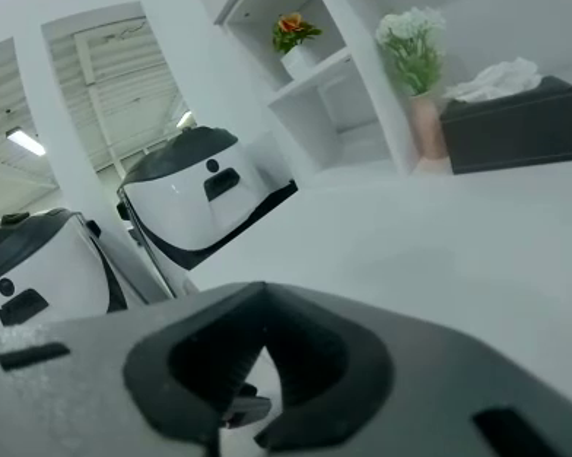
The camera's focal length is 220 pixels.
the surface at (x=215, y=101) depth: 103 cm.
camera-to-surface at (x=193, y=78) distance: 103 cm.
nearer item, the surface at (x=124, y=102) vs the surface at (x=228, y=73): The surface at (x=228, y=73).
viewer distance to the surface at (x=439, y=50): 25 cm.
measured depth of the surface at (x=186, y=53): 93 cm.
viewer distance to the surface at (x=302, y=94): 55 cm.
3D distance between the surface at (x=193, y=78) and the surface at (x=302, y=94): 91 cm.
